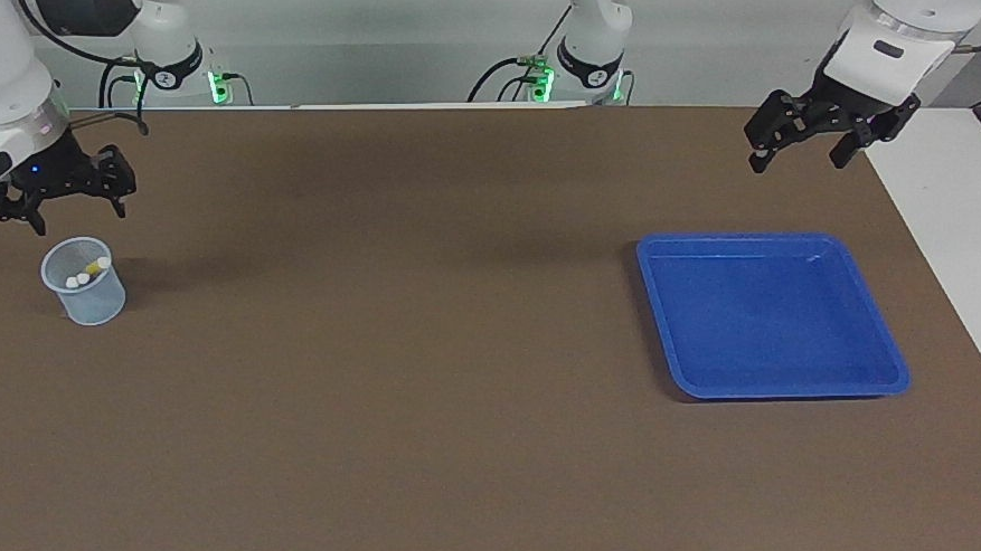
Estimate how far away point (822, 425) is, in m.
0.914
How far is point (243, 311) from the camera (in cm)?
100.0
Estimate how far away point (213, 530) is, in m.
0.827
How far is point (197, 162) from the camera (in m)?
1.163
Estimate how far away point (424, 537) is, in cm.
82.8
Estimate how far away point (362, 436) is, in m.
0.899
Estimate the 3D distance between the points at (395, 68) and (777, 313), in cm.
127.8
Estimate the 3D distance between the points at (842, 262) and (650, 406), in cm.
41.2
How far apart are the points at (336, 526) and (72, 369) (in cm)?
41.7
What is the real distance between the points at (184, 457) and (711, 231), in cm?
84.2
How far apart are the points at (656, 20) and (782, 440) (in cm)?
132.2
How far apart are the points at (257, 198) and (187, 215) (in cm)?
11.3
